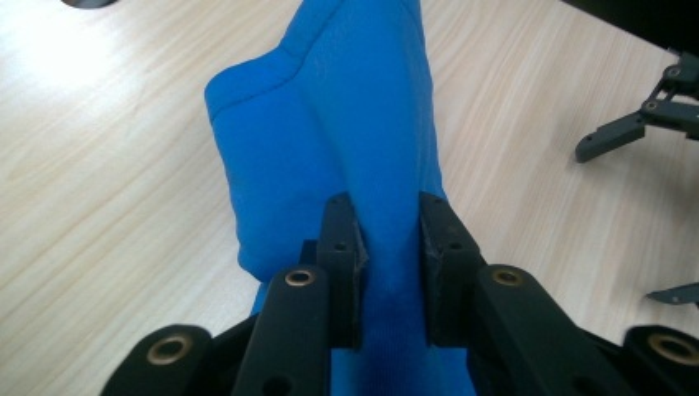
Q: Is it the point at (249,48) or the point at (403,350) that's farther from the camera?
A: point at (249,48)
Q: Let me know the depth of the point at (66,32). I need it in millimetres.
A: 250
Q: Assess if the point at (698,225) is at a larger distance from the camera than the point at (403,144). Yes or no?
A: yes
